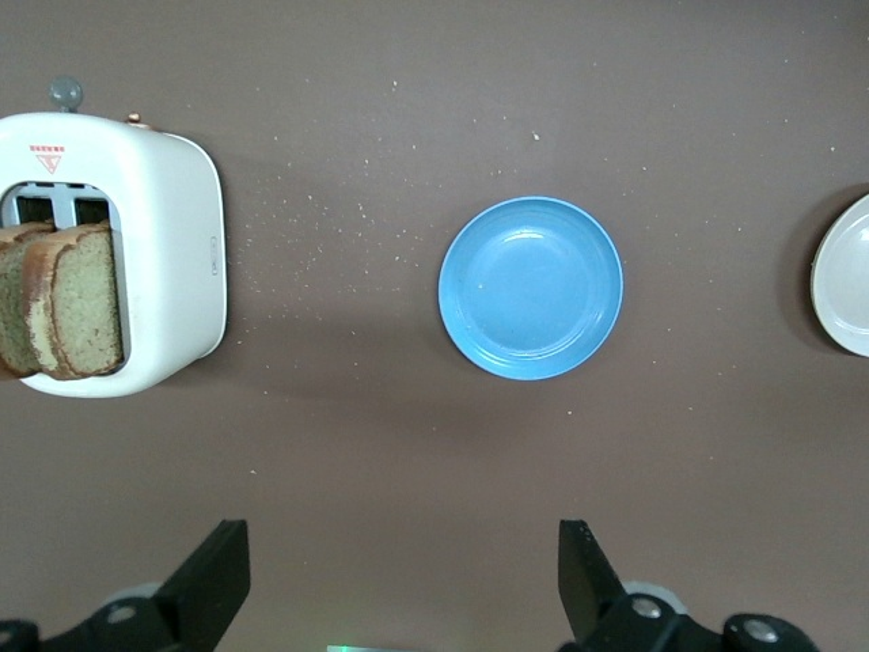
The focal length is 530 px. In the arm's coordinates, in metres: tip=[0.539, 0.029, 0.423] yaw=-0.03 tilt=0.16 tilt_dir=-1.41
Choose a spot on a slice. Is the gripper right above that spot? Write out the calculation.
Slice: pixel (68, 281)
Spot straight below the gripper: (417, 292)
Error right in the picture ≈ -0.235 m
Error up in the picture ≈ 0.050 m
Picture right, in the arm's axes = (cos(yaw), sin(yaw)) = (cos(-0.03), sin(-0.03)) = (1.000, -0.030)
Picture up, in the arm's axes = (-sin(yaw), cos(yaw)) = (0.030, 1.000)
Move = error right × picture right + error up × picture up = -0.235 × (1.000, -0.030) + 0.050 × (0.030, 1.000) = (-0.233, 0.057) m
Goal = tip + move = (0.539, 0.029) + (-0.233, 0.057) = (0.306, 0.086) m
Length of the move = √((-0.233)² + 0.057²) = 0.240 m
Lined up (within 0.02 m)? 0.240 ≥ 0.02, so no
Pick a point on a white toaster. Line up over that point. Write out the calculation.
White toaster: pixel (74, 169)
Spot straight below the gripper: (417, 292)
Error right in the picture ≈ -0.249 m
Error up in the picture ≈ 0.127 m
Picture right, in the arm's axes = (cos(yaw), sin(yaw)) = (cos(-0.03), sin(-0.03)) = (1.000, -0.030)
Picture up, in the arm's axes = (-sin(yaw), cos(yaw)) = (0.030, 1.000)
Move = error right × picture right + error up × picture up = -0.249 × (1.000, -0.030) + 0.127 × (0.030, 1.000) = (-0.245, 0.134) m
Goal = tip + move = (0.539, 0.029) + (-0.245, 0.134) = (0.294, 0.163) m
Length of the move = √((-0.245)² + 0.134²) = 0.279 m
Already lined up (within 0.02 m)? 0.279 ≥ 0.02, so no
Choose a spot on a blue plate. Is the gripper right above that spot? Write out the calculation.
Blue plate: pixel (530, 291)
Spot straight below the gripper: (417, 292)
Error right in the picture ≈ 0.124 m
Error up in the picture ≈ 0.000 m
Picture right, in the arm's axes = (cos(yaw), sin(yaw)) = (cos(-0.03), sin(-0.03)) = (1.000, -0.030)
Picture up, in the arm's axes = (-sin(yaw), cos(yaw)) = (0.030, 1.000)
Move = error right × picture right + error up × picture up = 0.124 × (1.000, -0.030) + 0.000 × (0.030, 1.000) = (0.124, -0.004) m
Goal = tip + move = (0.539, 0.029) + (0.124, -0.004) = (0.663, 0.025) m
Length of the move = √(0.124² + (-0.004)²) = 0.124 m
Lined up (within 0.02 m)? 0.124 ≥ 0.02, so no
